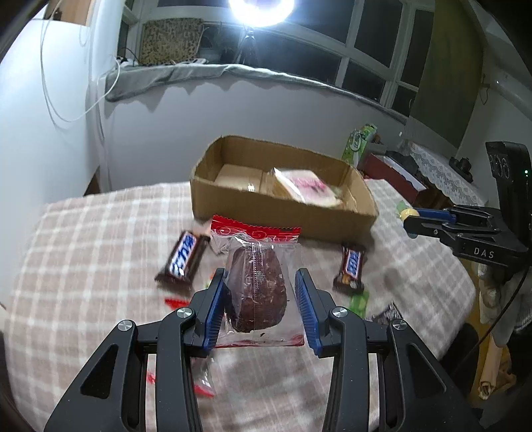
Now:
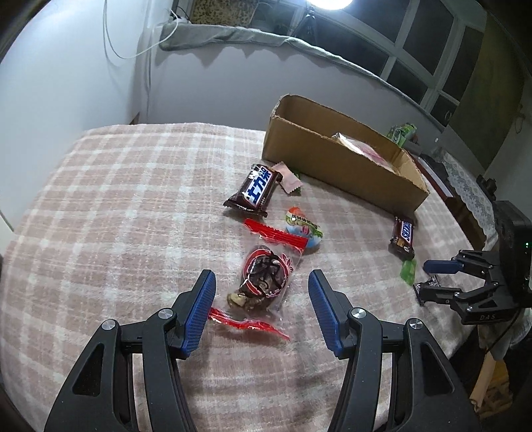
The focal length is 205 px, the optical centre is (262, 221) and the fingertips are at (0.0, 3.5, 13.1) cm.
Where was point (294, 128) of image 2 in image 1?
[213, 188]
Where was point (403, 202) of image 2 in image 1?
[350, 230]
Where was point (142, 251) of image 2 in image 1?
[98, 328]
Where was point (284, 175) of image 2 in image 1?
[211, 235]
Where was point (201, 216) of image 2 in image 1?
[139, 291]
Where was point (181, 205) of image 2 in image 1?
[123, 282]
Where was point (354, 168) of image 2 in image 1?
[287, 211]
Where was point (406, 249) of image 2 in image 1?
[352, 284]
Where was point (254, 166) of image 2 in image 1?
[179, 235]
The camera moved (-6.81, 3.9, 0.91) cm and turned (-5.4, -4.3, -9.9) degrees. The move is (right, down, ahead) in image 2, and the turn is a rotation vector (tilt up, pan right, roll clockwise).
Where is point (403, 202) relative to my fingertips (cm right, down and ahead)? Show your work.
Same point in image 1: (350, 230)
Lens distortion: too large to triangulate
Estimated depth: about 24.7 cm
Right of the camera: about 20.6 cm
Down from the camera: about -2.7 cm
Offset = (right, down, depth) - fingertips = (20.6, -2.7, 24.7) - (0.0, 3.5, 13.1) = (20.6, -6.2, 11.6) cm
Would the fingertips close on that exact spot? no
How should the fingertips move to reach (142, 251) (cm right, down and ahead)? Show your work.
Same point in image 1: (98, 328)
Lens distortion: too large to triangulate
Estimated depth: about 14.4 cm
Right of the camera: about -9.7 cm
Down from the camera: about 2.4 cm
Offset = (right, down, depth) - fingertips = (-9.7, 2.4, 14.4) - (0.0, 3.5, 13.1) = (-9.7, -1.1, 1.3) cm
Would the fingertips close on that exact spot? no
